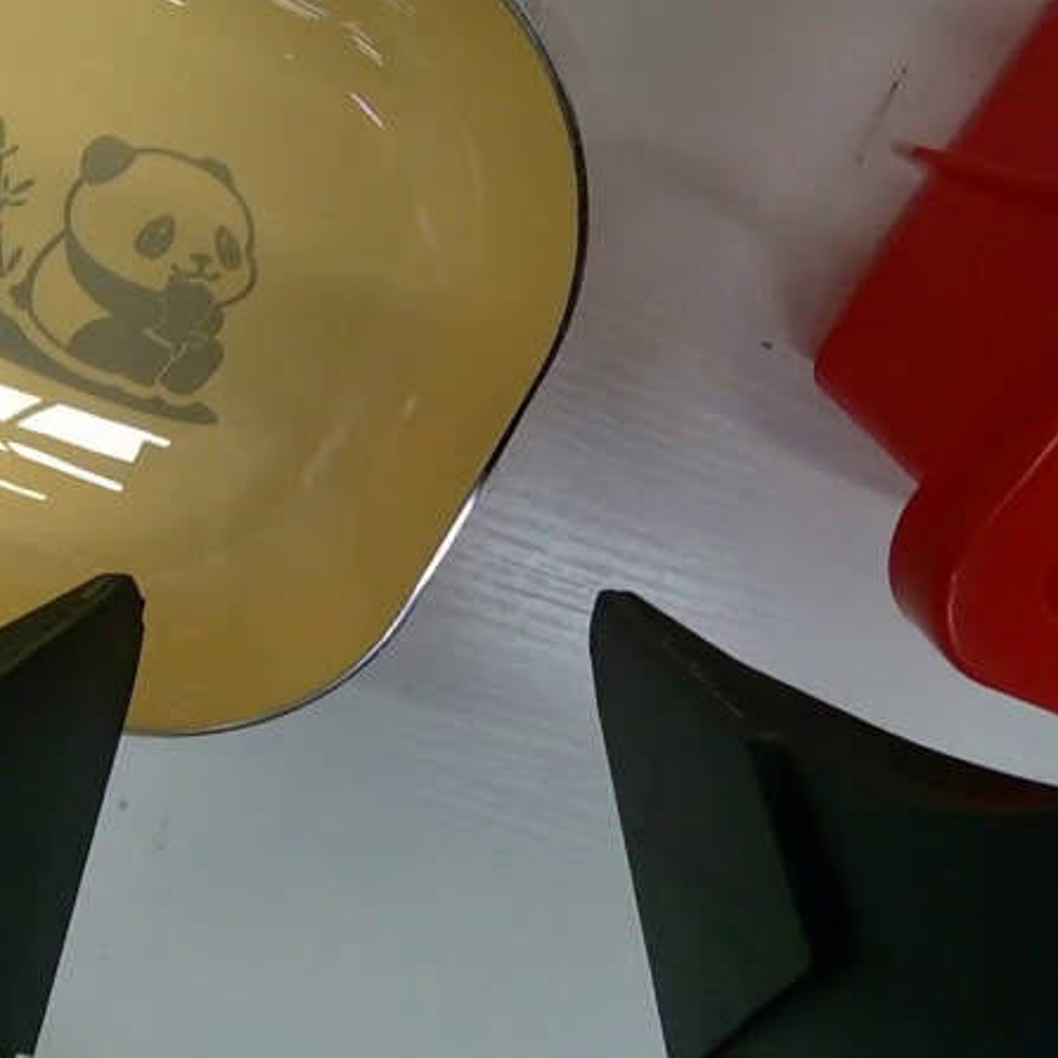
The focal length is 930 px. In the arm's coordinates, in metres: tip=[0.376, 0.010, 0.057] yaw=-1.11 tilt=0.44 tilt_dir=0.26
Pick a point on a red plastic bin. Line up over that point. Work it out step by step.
Red plastic bin: at (1037, 446)
Going straight down, the gripper lands at: (351, 518)
Error right in the image ≈ 0.078 m
Error up in the image ≈ 0.040 m
Image right, in the arm's axes = (cos(yaw), sin(yaw)) = (cos(-1.11), sin(-1.11)) = (0.445, -0.896)
Image up, in the arm's axes = (-sin(yaw), cos(yaw)) = (0.896, 0.445)
Move = error right × image right + error up × image up = 0.078 × (0.445, -0.896) + 0.040 × (0.896, 0.445) = (0.071, -0.052) m
Target = tip + move = (0.376, 0.010) + (0.071, -0.052) = (0.447, -0.042) m
Distance to move = √(0.071² + (-0.052)²) = 0.088 m
Lined up before moving (within 0.02 m)? 0.088 ≥ 0.02, so no
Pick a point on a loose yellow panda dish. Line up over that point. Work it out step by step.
Loose yellow panda dish: at (114, 230)
Going straight down, the gripper lands at: (351, 518)
Error right in the image ≈ -0.040 m
Error up in the image ≈ 0.051 m
Image right, in the arm's axes = (cos(yaw), sin(yaw)) = (cos(-1.11), sin(-1.11)) = (0.445, -0.896)
Image up, in the arm's axes = (-sin(yaw), cos(yaw)) = (0.896, 0.445)
Move = error right × image right + error up × image up = -0.040 × (0.445, -0.896) + 0.051 × (0.896, 0.445) = (0.028, 0.059) m
Target = tip + move = (0.376, 0.010) + (0.028, 0.059) = (0.404, 0.069) m
Distance to move = √(0.028² + 0.059²) = 0.065 m
Lined up before moving (within 0.02 m)? 0.065 ≥ 0.02, so no
